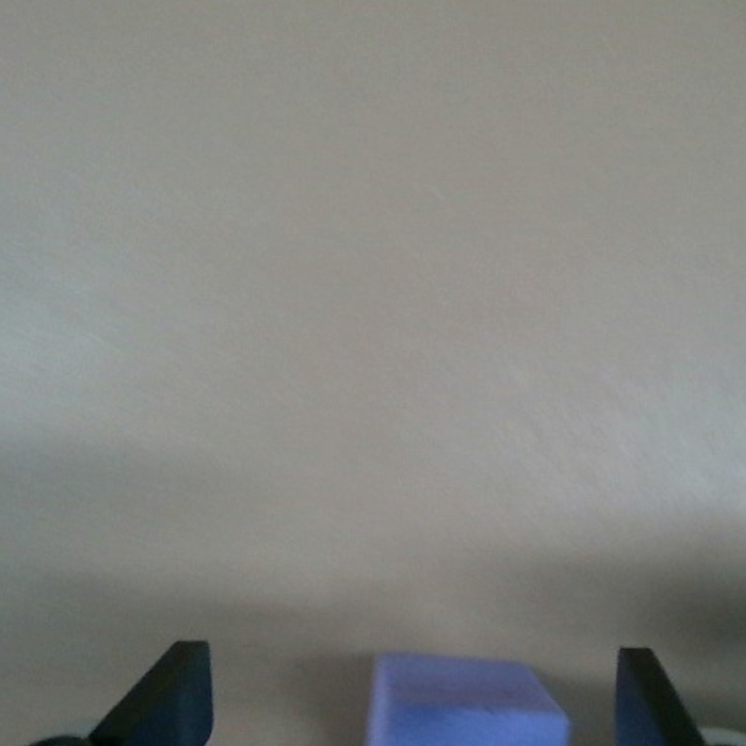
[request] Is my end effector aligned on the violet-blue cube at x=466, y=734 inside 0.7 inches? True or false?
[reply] false
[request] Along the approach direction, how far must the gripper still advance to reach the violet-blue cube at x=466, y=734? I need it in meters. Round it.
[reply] Approximately 0.04 meters.
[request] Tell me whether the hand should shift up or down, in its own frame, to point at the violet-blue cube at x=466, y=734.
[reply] Down.
